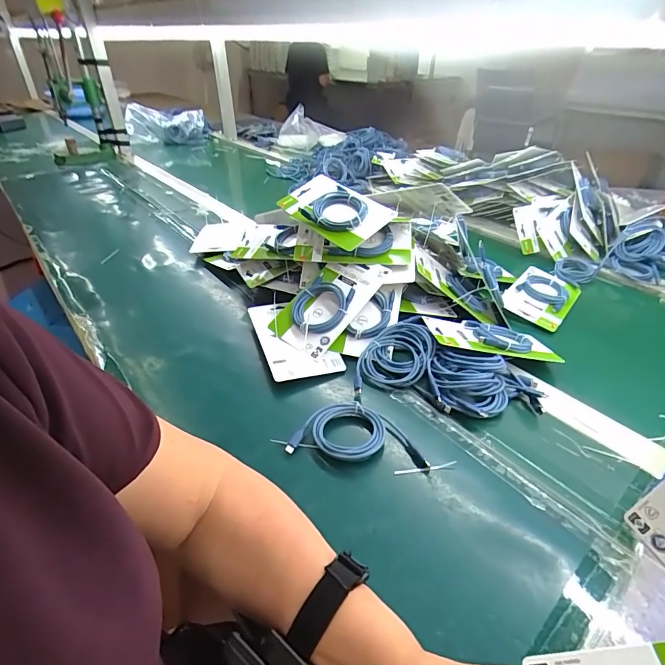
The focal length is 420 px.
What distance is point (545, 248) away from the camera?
90.6cm

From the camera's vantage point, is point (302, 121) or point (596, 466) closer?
point (596, 466)

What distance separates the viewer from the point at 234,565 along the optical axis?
1.029ft

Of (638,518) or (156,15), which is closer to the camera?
(638,518)

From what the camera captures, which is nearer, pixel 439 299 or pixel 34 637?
pixel 34 637

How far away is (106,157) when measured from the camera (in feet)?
5.087

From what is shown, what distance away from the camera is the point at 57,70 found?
4.529 ft

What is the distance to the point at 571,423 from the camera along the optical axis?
1.601ft

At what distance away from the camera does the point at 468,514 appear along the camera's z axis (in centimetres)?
40.0

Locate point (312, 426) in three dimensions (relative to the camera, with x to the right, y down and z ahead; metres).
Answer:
(-0.023, 0.108, 0.479)

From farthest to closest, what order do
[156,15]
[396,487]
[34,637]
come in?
[156,15]
[396,487]
[34,637]

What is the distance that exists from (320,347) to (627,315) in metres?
0.543

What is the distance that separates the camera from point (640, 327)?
26.53 inches

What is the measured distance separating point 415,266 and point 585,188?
1.778ft

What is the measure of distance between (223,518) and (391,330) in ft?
1.164

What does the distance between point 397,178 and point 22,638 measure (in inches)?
48.55

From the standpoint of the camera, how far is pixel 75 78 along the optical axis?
1.410 metres

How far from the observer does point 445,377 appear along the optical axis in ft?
1.715

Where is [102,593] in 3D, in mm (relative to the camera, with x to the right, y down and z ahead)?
(-107, 121, 193)

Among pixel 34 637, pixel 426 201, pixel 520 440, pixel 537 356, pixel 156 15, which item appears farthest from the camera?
pixel 156 15

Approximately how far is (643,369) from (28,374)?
0.692 metres

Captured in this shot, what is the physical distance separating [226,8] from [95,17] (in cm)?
80.3

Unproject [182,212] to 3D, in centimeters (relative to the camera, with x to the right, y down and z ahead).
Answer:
(-39.4, -31.4, 110.2)
